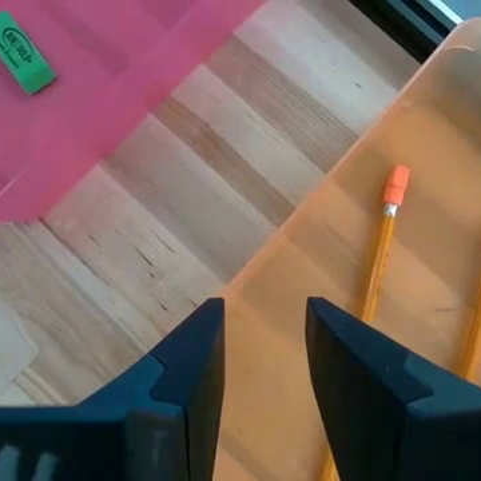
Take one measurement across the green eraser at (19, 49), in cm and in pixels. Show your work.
Real span ≈ 2.0 cm
Opposite edges: (3, 62), (31, 41)
Apparent span = √((31 - 3)² + (62 - 41)²) = 35 px
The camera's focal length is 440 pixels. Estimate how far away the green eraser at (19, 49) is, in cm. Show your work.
Distance = focal length · real span / apparent span = 440 · 2.0 / 35 = 25.1 cm
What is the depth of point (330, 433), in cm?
8.8
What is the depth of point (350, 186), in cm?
25.9
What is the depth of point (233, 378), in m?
0.241
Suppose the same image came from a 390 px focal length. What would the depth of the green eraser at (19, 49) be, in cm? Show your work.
Distance = focal length · real span / apparent span = 390 · 2.0 / 35 = 22.3 cm
